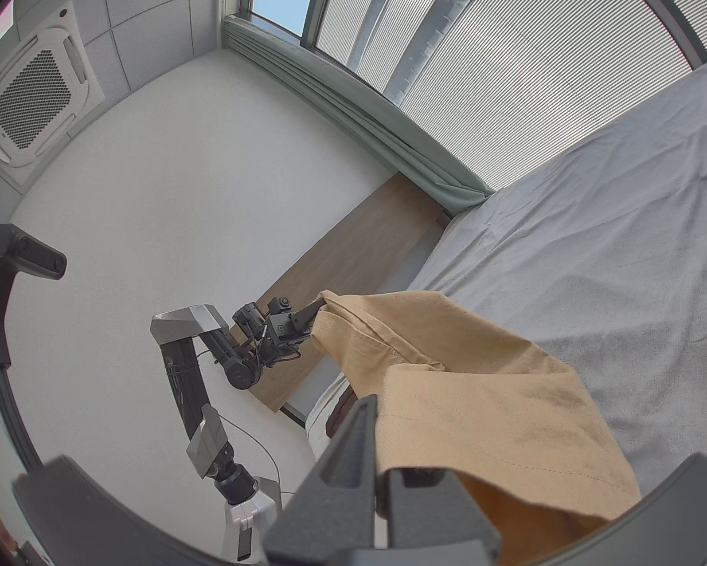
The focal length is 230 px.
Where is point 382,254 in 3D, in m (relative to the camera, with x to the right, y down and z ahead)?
(0.153, -0.154, 1.217)

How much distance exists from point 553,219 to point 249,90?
79.19 inches

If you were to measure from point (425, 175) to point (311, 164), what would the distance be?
2.268 ft

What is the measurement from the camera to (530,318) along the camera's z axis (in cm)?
34.2

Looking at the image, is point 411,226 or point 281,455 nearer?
point 281,455

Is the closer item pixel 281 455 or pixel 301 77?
pixel 281 455

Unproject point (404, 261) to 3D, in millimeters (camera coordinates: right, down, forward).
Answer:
(281, -120, 1246)

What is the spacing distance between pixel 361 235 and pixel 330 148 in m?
0.672

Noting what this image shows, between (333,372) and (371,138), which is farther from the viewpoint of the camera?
(371,138)

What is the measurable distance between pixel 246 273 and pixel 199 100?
54.58 inches

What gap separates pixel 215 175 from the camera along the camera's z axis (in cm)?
113.8

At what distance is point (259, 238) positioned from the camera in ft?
3.733

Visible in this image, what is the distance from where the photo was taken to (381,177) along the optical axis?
143.0 cm

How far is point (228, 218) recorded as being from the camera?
1.115 m

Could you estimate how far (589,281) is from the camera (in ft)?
0.867

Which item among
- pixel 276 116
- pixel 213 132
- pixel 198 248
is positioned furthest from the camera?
pixel 276 116

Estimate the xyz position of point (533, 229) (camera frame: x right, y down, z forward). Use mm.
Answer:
(502, -150, 518)

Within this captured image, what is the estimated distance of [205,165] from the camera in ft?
3.707

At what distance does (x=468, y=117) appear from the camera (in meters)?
0.930

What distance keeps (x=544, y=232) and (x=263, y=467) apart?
1.421 metres

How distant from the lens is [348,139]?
143.0cm

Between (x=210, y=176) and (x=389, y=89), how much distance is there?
114.7 cm

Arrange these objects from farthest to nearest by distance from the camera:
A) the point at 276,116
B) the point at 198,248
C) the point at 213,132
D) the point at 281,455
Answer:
the point at 276,116 > the point at 213,132 > the point at 198,248 > the point at 281,455
